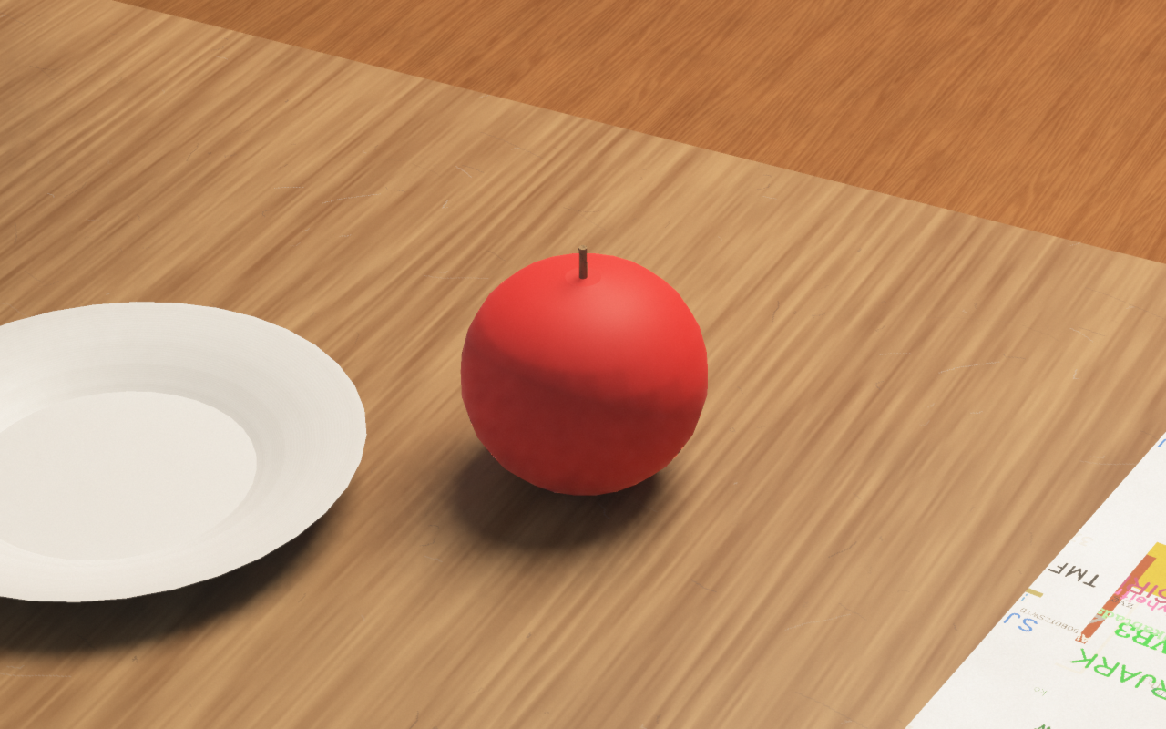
Prompt: How much distance separates the camera from point (559, 690)?
Response: about 78 cm

Prompt: Where along the depth axis is point (726, 599), counting from the camera?
Response: about 81 cm

Prompt: What's the distance to point (1156, 542) from the camera position?
Response: about 82 cm

Prompt: Give me the depth of point (628, 463).
Response: about 82 cm

Prompt: What's the range from the camera to point (1116, 633)?
Response: about 78 cm

